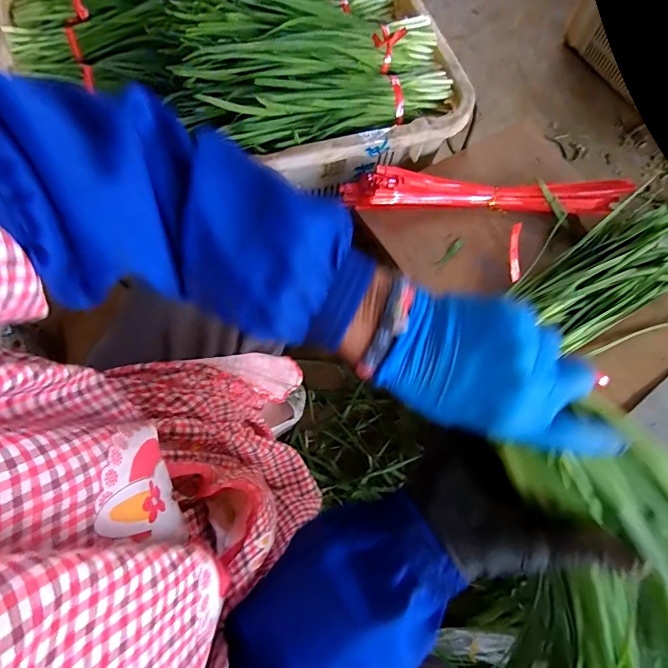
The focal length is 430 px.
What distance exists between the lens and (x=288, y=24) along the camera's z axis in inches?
24.13

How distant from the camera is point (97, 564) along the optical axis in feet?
0.555

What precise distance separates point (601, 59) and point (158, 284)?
1.422m

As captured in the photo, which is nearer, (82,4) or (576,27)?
(82,4)

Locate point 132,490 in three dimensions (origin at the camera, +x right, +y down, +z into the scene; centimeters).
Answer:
(-11.6, 9.1, 24.9)

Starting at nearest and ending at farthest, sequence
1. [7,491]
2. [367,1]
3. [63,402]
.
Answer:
[7,491]
[63,402]
[367,1]

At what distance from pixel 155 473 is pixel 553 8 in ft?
5.326

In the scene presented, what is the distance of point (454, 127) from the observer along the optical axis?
0.650 meters

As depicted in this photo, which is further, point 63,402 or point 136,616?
point 63,402

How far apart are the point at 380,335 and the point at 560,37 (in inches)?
57.11

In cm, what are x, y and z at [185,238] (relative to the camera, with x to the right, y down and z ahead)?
(-7.4, -4.8, 21.7)

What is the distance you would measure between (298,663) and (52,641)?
0.148 m

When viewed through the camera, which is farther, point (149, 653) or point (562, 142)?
point (562, 142)

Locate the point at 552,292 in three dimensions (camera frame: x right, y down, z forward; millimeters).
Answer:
(296, -56, 585)

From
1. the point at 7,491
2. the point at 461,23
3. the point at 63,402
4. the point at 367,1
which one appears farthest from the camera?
the point at 461,23

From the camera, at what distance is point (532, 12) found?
127.3cm

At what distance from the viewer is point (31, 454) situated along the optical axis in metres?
0.190

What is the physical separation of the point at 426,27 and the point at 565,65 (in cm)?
78.2

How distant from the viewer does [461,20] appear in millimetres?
1259

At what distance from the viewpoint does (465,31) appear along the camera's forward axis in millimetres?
1250

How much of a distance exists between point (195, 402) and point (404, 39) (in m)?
0.637

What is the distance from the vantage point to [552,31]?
1.249 m

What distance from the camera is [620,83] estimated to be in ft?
3.840
